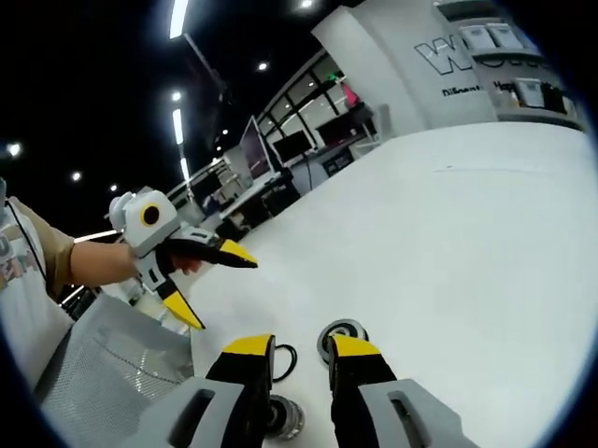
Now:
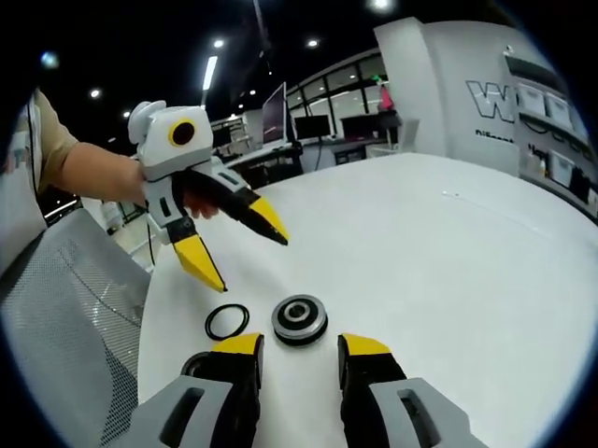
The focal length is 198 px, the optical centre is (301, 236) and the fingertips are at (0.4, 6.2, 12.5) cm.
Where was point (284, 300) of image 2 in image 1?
[324, 328]
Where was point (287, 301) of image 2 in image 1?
[327, 329]
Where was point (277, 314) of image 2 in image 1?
[321, 342]
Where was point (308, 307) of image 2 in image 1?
[348, 330]
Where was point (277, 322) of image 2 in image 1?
[322, 349]
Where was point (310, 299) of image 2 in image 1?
[347, 322]
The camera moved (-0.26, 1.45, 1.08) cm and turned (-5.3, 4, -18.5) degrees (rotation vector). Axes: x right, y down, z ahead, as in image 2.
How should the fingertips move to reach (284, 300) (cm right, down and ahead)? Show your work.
Match in image 1: (324, 328)
Lens distortion: small
Without the rotation = (324, 328) rotated by (5.3, -4, 18.5) degrees = (283, 307)
Disparity in y = 307 - 300 = 7 px, too small to triangulate
Estimated depth ≈ 15.8 cm
Right of the camera ≈ -1.4 cm
Down from the camera ≈ 5.3 cm
Offset = (right, down, depth) - fingertips = (-1.4, 5.3, 15.8) - (0.4, 6.2, 12.5) = (-1.8, -0.9, 3.3) cm
Between the fingers? no
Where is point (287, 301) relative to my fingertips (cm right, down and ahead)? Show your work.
Match in image 1: (327, 329)
Lens distortion: small
Without the rotation = (327, 329) rotated by (5.3, -4, 18.5) degrees = (286, 309)
Disparity in y = 309 - 301 = 8 px, too small to triangulate
Estimated depth ≈ 15.5 cm
Right of the camera ≈ -1.2 cm
Down from the camera ≈ 5.3 cm
Offset = (right, down, depth) - fingertips = (-1.2, 5.3, 15.5) - (0.4, 6.2, 12.5) = (-1.6, -0.9, 3.0) cm
Between the fingers? no
